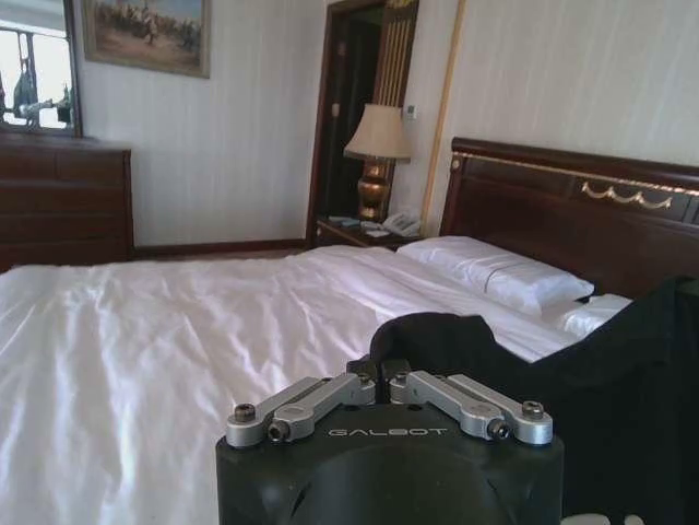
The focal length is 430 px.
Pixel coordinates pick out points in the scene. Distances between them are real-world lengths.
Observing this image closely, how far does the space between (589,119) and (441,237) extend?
84.3 cm

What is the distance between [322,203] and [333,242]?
4.343 ft

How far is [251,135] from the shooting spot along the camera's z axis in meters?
3.52

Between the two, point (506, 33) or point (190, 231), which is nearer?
point (506, 33)

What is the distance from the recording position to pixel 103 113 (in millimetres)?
2911

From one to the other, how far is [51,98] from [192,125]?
34.83 inches

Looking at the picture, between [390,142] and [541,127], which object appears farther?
[390,142]

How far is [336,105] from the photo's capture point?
12.089ft

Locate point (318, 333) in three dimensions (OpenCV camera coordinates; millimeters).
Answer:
(-94, 185, 1230)

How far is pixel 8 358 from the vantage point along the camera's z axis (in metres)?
0.90

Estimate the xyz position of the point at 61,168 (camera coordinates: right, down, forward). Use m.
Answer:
(-1.692, -0.579, 2.492)

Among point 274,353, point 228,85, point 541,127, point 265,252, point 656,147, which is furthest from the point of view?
point 265,252

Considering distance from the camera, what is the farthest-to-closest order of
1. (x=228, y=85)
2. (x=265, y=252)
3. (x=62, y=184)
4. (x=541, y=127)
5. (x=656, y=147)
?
(x=265, y=252)
(x=228, y=85)
(x=62, y=184)
(x=541, y=127)
(x=656, y=147)

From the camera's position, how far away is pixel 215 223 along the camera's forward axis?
141.62 inches

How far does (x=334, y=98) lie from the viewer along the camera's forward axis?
143.99 inches

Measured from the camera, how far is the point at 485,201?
7.536 feet

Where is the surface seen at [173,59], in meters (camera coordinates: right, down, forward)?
(-1.264, -1.477, 3.027)

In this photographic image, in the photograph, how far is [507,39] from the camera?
7.075 ft

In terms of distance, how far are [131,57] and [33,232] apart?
132.8 centimetres

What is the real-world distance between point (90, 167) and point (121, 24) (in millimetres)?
1023

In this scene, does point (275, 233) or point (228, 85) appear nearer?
point (228, 85)

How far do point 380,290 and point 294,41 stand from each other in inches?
110.60

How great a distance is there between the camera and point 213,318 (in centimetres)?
121.3
